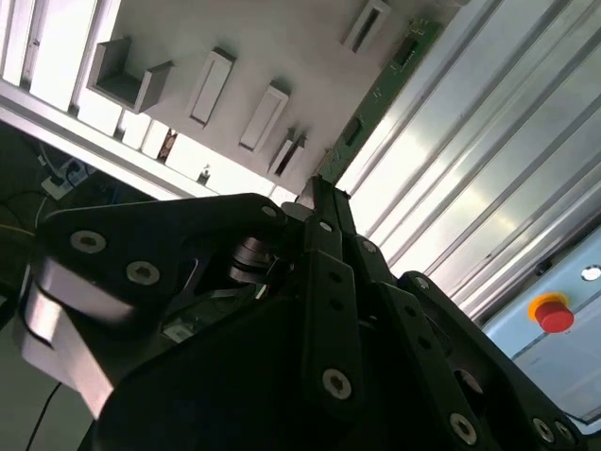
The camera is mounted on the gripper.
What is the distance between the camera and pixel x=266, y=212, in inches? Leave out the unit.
4.6
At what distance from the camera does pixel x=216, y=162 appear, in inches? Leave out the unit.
13.0
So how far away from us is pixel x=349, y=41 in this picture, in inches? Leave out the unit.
9.8
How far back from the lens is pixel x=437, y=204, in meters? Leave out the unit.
0.343
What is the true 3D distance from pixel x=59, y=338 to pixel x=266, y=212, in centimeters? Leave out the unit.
6.2
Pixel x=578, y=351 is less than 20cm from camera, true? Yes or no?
No
